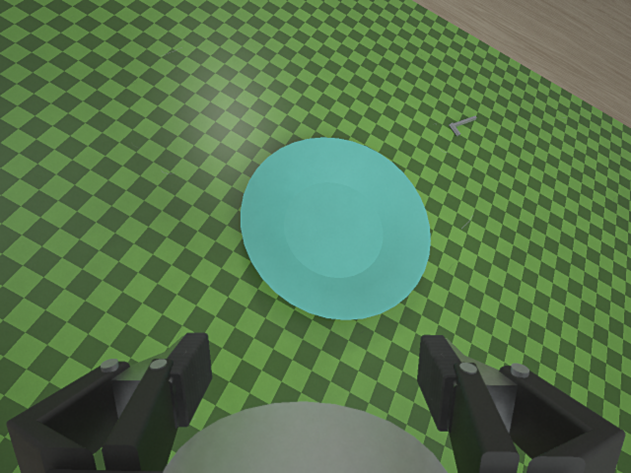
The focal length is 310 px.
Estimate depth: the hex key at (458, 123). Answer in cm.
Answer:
Its depth is about 32.1 cm.
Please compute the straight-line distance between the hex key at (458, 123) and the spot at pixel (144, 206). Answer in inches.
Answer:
12.0 in or so.
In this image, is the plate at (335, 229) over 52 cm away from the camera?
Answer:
No.
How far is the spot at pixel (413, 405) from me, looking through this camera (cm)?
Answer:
Close to 21.7 cm.
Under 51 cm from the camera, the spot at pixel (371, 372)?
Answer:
Yes.
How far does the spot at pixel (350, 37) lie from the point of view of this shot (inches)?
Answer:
Its depth is about 13.3 in.
